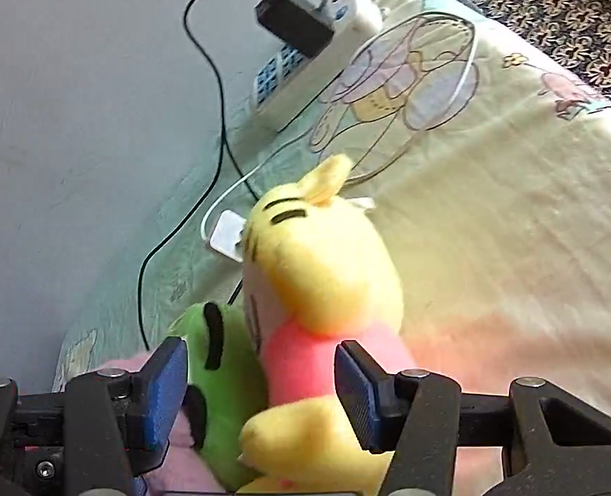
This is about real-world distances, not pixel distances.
The vector from the point at (225, 368) to the point at (590, 53) has a length of 16.4 inches.
The vector from the point at (377, 429) to the point at (478, 481) has a length of 4.5 inches.
The vector from the point at (414, 458) to the point at (371, 422) has a length of 1.2 inches.
The z-distance from the camera to the point at (478, 481) is 7.2 inches.
Between the point at (121, 88) and the point at (225, 368), the lens is nearest to the point at (225, 368).
The distance between the lens and the point at (377, 429) is 3.9 inches.
As far as I can tell, the point at (590, 53) is 16.4 inches from the camera.
